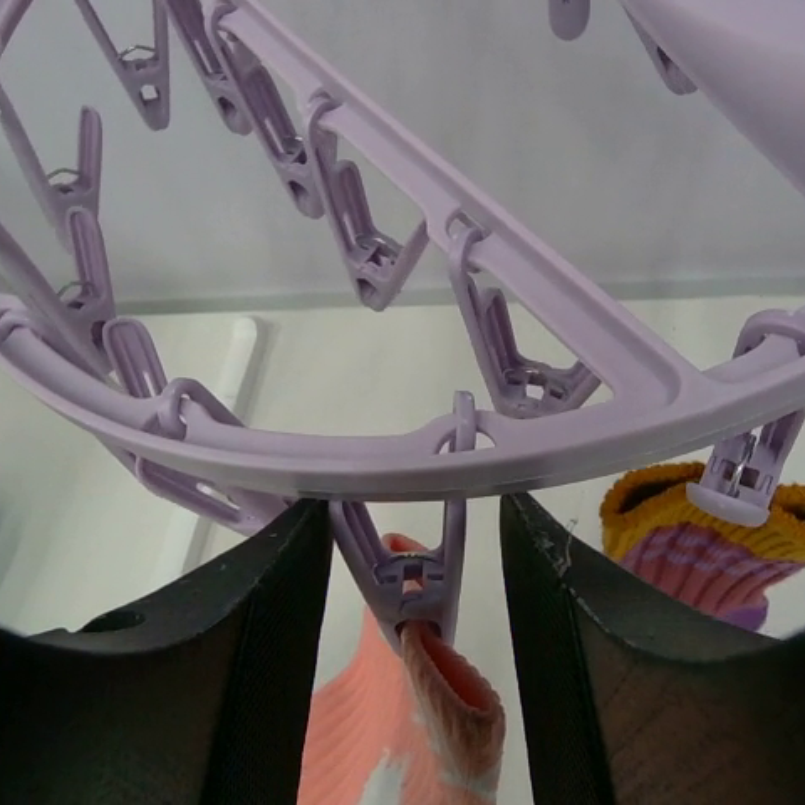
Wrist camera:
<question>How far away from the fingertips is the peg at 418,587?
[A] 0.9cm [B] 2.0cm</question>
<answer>B</answer>
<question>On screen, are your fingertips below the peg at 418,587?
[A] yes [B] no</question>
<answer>B</answer>
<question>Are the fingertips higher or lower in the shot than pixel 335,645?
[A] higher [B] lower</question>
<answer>A</answer>
